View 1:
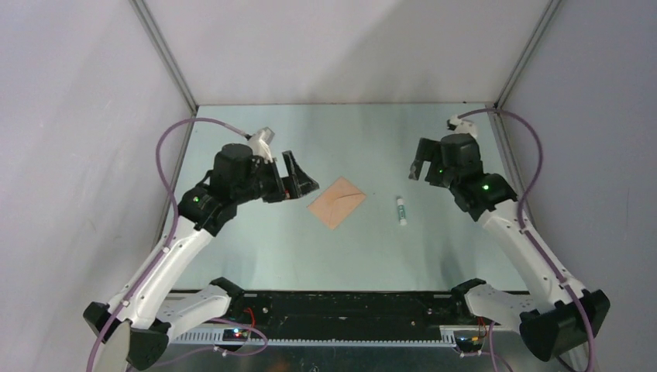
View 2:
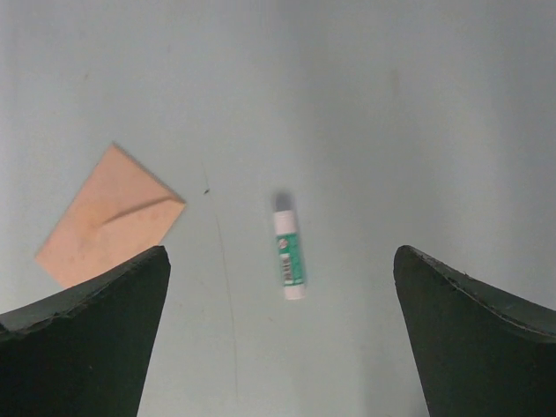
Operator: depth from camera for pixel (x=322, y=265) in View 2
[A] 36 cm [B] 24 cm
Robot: [A] 36 cm
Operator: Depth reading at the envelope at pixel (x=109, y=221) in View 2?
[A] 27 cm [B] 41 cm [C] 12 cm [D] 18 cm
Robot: [B] 41 cm
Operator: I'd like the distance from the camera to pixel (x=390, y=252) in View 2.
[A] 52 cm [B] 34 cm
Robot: [B] 34 cm
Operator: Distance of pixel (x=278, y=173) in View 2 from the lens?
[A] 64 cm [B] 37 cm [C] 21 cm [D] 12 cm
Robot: [B] 37 cm
